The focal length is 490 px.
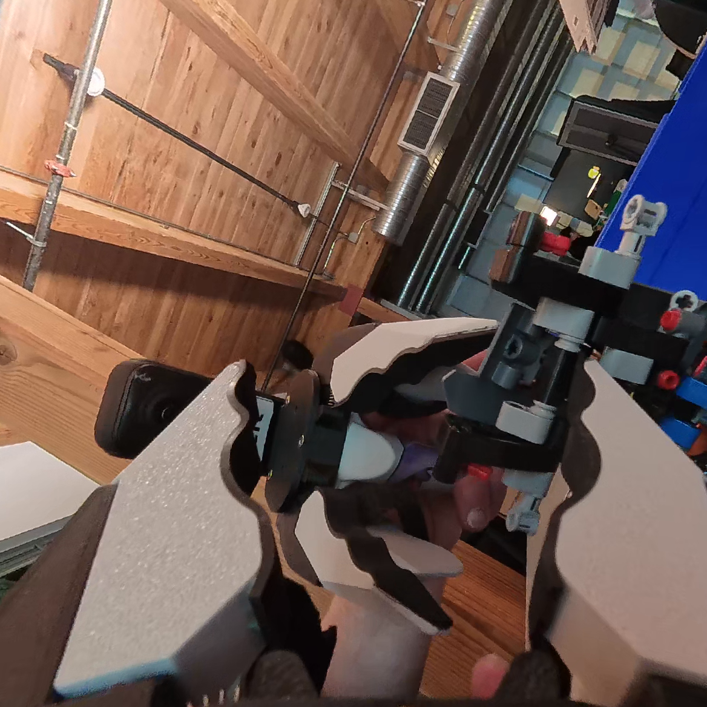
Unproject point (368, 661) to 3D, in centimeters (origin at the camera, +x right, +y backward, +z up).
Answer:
(1.1, -28.6, -19.5)

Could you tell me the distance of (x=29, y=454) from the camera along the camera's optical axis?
2855 mm

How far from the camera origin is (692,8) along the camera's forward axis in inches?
33.90

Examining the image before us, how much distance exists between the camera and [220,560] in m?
0.072

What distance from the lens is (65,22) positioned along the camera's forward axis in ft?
8.628

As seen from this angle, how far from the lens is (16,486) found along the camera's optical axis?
8.373 feet

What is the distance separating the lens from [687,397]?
12.9 cm

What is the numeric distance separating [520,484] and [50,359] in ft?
3.047

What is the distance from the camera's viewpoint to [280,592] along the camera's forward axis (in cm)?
8.0

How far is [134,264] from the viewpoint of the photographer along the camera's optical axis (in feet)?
11.630

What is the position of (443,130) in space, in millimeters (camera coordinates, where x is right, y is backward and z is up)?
(911, -4860, 2079)

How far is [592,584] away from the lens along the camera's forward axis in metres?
0.062

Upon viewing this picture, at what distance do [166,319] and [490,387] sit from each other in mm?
4184

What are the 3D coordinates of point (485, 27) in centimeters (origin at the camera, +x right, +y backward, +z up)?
(128.3, -478.0, 297.5)
